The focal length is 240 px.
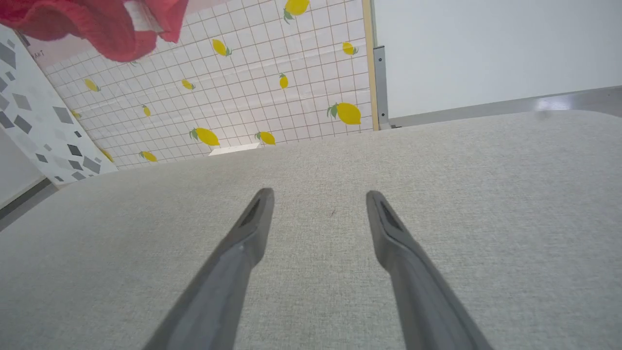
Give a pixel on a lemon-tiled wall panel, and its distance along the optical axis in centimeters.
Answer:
(271, 87), 83.3 centimeters

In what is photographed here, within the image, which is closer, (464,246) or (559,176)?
(464,246)

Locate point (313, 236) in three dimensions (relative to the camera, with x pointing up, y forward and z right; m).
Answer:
(-0.056, 0.215, 0.003)

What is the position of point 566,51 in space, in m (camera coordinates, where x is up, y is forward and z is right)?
(0.429, 0.794, 0.897)

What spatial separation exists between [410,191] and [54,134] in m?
1.56

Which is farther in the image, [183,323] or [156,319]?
[156,319]

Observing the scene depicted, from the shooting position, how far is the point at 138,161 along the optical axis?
1.10 meters

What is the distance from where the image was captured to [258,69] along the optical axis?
803 millimetres

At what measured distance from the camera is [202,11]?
2.367 feet

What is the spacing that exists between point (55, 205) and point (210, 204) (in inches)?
15.02

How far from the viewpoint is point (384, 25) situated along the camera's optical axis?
0.83m

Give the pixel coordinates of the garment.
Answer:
(96,26)

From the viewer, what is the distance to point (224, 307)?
0.06 meters

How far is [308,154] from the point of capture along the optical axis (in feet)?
1.15

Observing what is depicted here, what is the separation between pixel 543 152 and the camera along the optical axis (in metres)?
0.24

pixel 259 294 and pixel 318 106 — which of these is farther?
pixel 318 106

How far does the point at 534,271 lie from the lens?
15.0cm

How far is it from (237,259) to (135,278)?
0.719ft

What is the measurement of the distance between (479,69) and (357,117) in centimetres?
49.2
